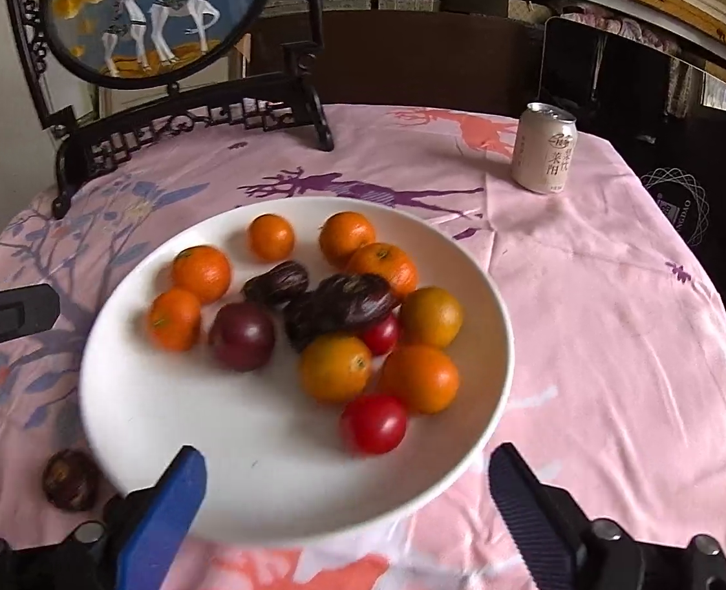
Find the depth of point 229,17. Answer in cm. 39.0
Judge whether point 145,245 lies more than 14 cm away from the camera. yes
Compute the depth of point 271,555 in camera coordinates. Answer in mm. 154
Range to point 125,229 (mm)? 361
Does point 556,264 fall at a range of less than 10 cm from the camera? no
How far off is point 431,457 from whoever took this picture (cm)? 17.0
